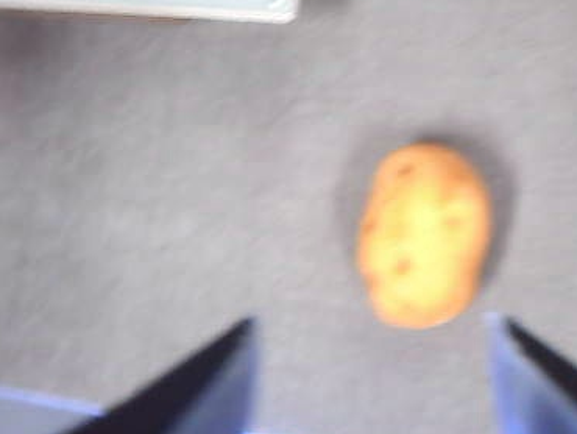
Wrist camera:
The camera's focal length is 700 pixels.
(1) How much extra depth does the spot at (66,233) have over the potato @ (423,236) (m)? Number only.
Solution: 0.141
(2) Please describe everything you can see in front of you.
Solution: A plain grey surface fills most of the view, with a yellow-brown potato lying on it right of centre. The blurry tips of a gripper poke in at the bottom, and the edge of a pale object shows at the top left. A strip of something bluish-grey is visible in the bottom left corner.
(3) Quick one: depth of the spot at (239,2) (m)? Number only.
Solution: 0.381
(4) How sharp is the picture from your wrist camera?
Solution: Rather blurry
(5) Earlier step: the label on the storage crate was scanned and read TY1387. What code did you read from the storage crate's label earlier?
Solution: The storage crate's label read TY1387.
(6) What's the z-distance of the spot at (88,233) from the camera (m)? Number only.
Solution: 0.463
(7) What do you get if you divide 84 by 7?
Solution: 12
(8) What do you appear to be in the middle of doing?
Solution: Probably reaching to pick something up
